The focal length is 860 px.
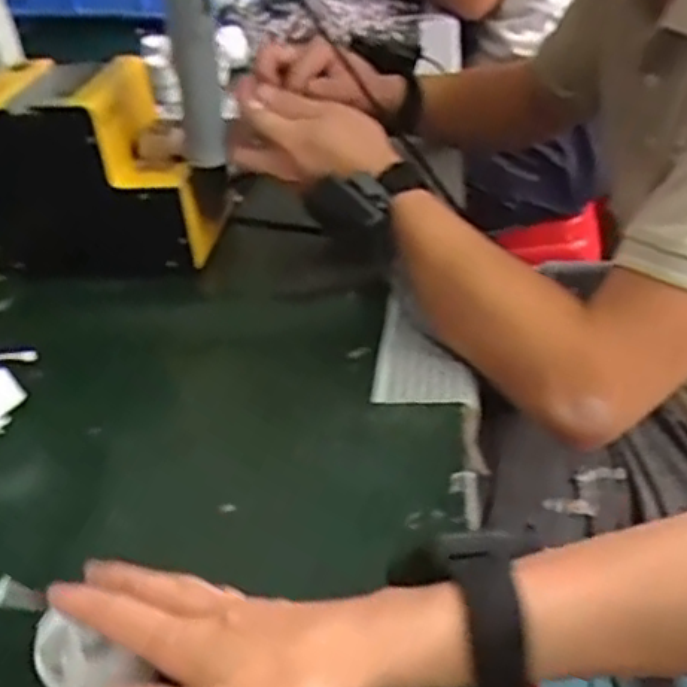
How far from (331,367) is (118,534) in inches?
7.04

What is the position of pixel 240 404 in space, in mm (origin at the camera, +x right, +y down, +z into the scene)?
(-66, 40, 558)

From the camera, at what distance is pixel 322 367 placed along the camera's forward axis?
0.585 m

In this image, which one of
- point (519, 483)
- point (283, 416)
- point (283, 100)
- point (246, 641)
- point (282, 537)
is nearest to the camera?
point (246, 641)

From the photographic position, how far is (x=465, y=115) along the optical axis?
40.48 inches

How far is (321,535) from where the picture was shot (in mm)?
470

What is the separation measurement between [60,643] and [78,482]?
0.524 ft

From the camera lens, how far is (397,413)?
1.792ft

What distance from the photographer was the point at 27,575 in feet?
1.623

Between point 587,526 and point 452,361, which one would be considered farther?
point 587,526

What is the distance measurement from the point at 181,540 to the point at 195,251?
29.2cm

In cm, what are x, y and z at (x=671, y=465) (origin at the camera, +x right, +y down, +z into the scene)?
(27.2, 10.2, 70.9)

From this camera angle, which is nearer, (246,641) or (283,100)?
(246,641)

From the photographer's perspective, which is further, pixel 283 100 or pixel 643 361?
pixel 283 100

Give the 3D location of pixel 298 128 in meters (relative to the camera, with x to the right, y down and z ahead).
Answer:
(-0.033, -0.157, 0.649)

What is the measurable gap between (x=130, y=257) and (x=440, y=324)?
0.289 metres

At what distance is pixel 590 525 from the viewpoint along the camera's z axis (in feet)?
2.365

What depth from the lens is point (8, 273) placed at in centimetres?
74.5

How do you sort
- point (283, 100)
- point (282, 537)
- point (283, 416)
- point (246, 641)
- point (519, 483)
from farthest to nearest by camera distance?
point (519, 483) → point (283, 100) → point (283, 416) → point (282, 537) → point (246, 641)

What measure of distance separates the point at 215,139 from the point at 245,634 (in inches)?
17.75

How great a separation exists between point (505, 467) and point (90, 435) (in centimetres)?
35.6

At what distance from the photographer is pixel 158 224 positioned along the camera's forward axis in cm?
69.8

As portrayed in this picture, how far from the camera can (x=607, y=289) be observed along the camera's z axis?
52.6 centimetres
